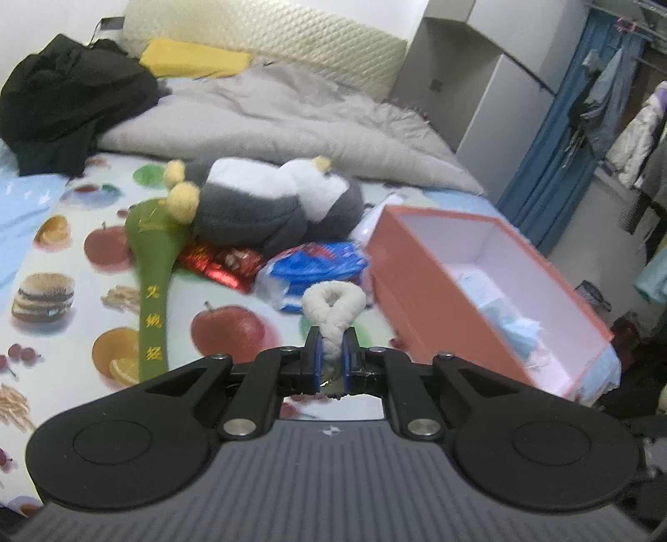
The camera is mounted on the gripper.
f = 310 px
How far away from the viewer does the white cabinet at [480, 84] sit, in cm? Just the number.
166.1

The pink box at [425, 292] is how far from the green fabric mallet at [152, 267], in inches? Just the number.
12.8

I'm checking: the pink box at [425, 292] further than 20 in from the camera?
Nope

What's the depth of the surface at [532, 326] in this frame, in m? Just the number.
0.345

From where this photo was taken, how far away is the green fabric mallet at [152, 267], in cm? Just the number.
31.9

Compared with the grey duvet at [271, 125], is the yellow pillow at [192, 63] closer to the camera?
Nope

